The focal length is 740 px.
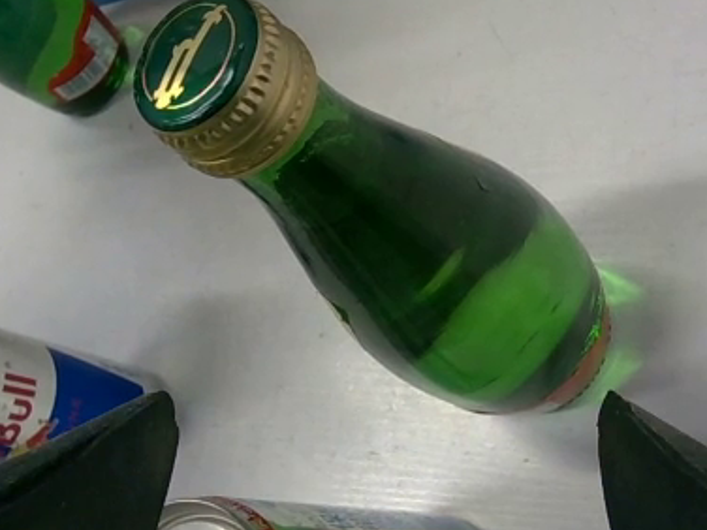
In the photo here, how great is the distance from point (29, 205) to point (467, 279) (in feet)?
1.19

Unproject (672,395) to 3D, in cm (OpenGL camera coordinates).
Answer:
(10.8, -4.4, -23.9)

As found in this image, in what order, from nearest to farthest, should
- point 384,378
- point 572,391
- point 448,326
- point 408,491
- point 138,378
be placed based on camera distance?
point 448,326 < point 572,391 < point 408,491 < point 384,378 < point 138,378

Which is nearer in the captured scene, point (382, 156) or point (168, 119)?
point (168, 119)

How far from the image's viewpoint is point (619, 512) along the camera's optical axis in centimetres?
12.7

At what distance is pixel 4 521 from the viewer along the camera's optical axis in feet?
0.30

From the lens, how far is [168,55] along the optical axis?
12.3cm

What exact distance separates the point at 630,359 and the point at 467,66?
0.15 metres

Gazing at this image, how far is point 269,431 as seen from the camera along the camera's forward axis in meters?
0.32

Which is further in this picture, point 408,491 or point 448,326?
point 408,491

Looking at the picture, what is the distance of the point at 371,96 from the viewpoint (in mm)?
348

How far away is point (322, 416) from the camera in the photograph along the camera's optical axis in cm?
30.6

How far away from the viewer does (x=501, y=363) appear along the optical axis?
189 mm

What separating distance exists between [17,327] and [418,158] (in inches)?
13.38

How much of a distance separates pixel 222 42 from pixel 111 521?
3.07 inches

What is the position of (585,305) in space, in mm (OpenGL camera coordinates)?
(67, -12, -208)

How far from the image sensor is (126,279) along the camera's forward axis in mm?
391

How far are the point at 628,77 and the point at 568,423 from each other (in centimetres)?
13.7

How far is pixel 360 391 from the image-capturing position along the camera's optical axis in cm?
30.0

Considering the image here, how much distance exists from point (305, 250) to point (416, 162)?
0.03 metres

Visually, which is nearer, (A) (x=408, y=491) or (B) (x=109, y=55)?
(A) (x=408, y=491)

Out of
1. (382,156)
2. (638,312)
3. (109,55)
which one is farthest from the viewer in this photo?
(109,55)

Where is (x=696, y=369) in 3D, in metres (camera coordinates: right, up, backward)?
(0.115, -0.035, -0.238)
